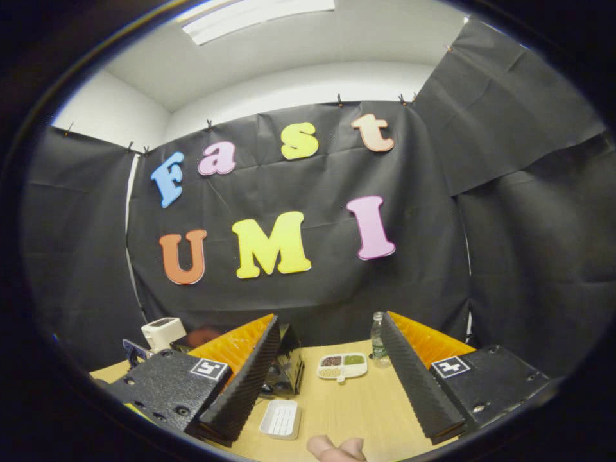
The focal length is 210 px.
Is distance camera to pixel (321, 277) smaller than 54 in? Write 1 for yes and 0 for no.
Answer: 1
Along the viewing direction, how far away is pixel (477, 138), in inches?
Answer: 19.3 in
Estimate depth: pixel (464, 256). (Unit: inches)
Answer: 29.5 in
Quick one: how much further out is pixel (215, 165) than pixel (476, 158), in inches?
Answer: 18.8 in
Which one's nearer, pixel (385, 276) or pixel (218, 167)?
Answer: pixel (385, 276)
